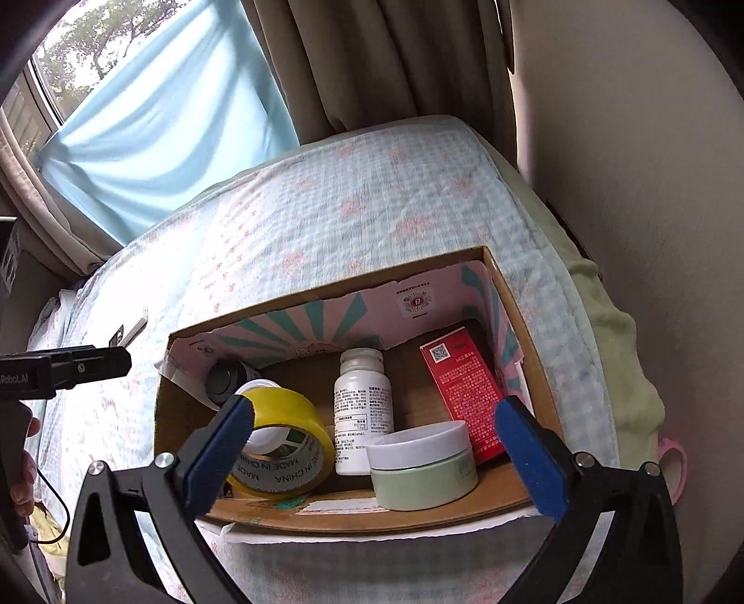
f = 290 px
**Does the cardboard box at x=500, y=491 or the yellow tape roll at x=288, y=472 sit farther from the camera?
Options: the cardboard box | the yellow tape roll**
the yellow tape roll

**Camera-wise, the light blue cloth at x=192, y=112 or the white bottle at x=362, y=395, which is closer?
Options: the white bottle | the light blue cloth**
the white bottle

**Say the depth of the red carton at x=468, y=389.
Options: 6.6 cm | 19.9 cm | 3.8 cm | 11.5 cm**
19.9 cm

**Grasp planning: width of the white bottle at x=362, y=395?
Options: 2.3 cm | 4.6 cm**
4.6 cm

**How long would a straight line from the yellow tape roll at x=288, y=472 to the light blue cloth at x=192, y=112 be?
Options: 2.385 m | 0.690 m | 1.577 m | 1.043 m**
1.043 m

